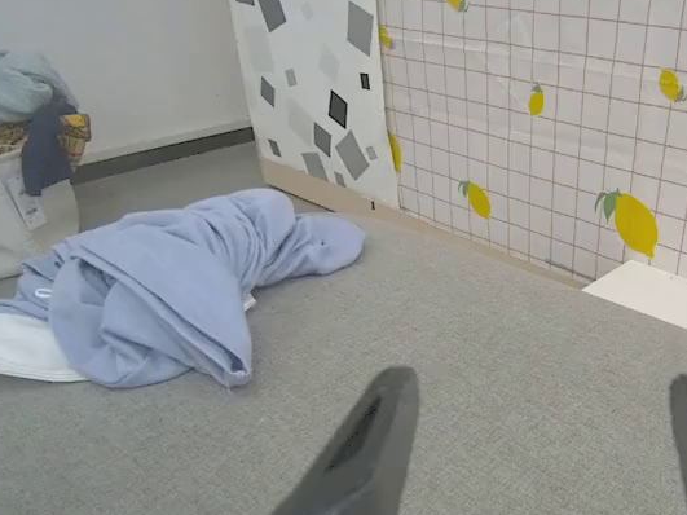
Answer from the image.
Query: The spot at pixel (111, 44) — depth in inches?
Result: 76.6
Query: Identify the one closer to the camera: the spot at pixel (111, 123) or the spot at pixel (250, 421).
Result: spot at pixel (250, 421)
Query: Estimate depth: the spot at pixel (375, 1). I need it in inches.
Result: 49.3
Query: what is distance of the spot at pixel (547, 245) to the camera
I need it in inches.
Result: 43.6
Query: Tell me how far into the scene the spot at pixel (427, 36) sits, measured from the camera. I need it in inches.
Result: 46.5
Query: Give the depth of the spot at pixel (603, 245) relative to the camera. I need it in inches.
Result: 39.7
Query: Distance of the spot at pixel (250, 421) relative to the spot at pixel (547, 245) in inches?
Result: 33.7
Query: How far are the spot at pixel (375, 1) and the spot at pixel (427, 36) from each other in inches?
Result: 5.4
